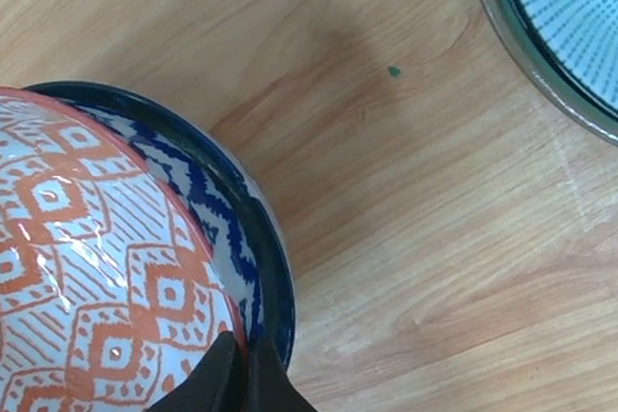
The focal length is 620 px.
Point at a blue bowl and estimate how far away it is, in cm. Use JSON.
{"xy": [198, 168], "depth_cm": 13.5}
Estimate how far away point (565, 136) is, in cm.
17.8
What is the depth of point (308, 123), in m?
0.200
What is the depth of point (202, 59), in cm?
20.3
